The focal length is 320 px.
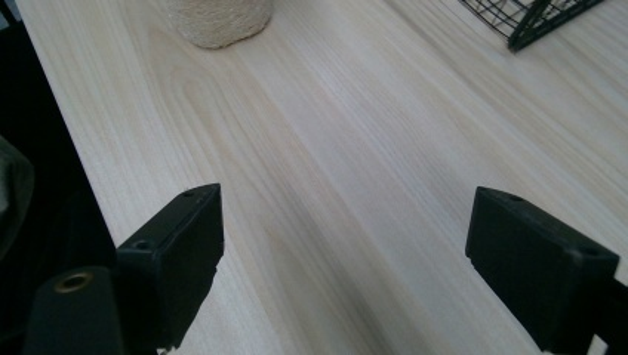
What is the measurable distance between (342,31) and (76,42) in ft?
0.56

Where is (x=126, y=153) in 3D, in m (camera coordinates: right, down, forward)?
(-0.103, -0.013, 0.176)

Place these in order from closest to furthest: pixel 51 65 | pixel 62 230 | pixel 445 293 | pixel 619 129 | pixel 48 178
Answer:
pixel 445 293
pixel 619 129
pixel 51 65
pixel 62 230
pixel 48 178

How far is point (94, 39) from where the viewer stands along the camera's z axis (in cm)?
20.6

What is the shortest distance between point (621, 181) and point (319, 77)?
6.44 inches

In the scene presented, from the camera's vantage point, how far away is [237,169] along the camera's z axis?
170 mm

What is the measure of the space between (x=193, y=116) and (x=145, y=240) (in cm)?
13.1

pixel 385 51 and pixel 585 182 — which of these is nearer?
pixel 585 182

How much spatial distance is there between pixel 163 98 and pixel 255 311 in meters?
0.13

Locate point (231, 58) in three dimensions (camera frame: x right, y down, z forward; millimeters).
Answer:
(-50, -73, 196)

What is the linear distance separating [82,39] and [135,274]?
213 mm

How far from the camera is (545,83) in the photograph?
180 millimetres

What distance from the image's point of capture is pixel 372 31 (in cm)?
19.8

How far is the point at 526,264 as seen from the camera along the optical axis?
74 mm

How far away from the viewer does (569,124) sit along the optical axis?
17.0cm

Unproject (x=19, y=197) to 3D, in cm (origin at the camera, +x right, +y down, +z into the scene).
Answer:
(-25.2, 1.7, 27.4)

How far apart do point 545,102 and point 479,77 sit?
0.04m

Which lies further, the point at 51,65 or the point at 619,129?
the point at 51,65

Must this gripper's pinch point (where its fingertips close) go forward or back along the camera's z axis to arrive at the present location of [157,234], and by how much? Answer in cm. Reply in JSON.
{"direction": "back", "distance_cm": 4.4}

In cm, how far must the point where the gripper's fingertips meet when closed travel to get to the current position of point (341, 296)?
6.0

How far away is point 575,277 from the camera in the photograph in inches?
2.46

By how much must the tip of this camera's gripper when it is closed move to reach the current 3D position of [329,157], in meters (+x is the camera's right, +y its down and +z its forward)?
(0.000, -0.017, 0.058)

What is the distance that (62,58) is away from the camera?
20.1 centimetres

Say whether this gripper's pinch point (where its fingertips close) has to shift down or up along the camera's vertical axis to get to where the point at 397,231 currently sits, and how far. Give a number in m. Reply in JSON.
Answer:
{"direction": "down", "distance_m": 0.020}

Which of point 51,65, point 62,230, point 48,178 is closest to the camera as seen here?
point 51,65

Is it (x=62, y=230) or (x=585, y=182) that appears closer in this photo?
(x=585, y=182)

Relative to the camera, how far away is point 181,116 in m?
0.18
